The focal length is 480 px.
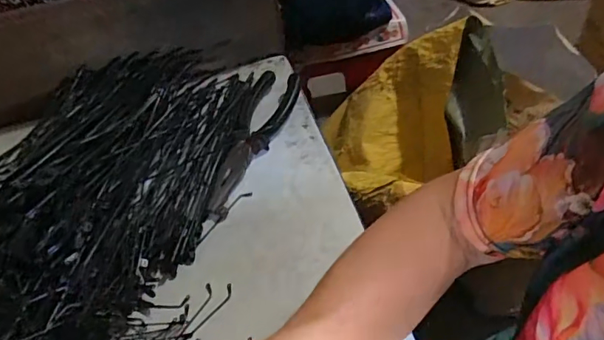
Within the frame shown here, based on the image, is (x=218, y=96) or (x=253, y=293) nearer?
(x=253, y=293)

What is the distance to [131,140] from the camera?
44.9 centimetres

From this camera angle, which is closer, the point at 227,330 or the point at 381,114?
the point at 227,330

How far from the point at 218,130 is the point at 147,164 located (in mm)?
78

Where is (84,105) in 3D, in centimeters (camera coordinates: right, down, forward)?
(-21.4, -6.4, 48.0)

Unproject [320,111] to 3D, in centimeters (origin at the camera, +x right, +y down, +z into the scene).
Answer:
(6.5, -19.8, 163.2)

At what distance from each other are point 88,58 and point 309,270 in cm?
33.1

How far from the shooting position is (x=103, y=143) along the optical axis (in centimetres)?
43.5

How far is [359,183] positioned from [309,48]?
19.13 inches

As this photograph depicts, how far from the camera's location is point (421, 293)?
31.3cm

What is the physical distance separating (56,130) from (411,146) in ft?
1.718

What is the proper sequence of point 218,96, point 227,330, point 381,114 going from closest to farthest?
point 227,330 → point 218,96 → point 381,114

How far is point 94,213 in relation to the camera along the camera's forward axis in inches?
15.61

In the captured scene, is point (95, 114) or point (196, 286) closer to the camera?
point (196, 286)

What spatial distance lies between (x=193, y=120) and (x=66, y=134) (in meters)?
0.114

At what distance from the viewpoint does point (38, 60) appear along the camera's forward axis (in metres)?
0.506

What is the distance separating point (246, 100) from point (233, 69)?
5.9 cm

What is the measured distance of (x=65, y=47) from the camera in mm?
501

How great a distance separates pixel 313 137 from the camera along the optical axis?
48.1 cm

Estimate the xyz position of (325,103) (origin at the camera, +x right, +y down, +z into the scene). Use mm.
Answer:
(83, -228, 1627)

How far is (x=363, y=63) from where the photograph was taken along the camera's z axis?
1092mm

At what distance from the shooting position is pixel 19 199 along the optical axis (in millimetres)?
404

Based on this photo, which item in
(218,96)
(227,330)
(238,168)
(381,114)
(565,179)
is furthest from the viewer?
(381,114)
